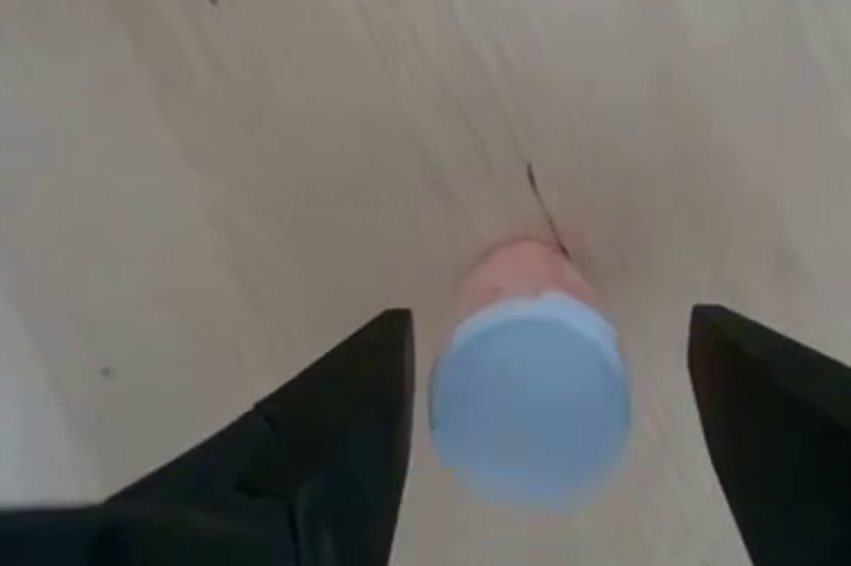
Along the camera's viewing axis, the pale-orange bottle is 10 cm out.
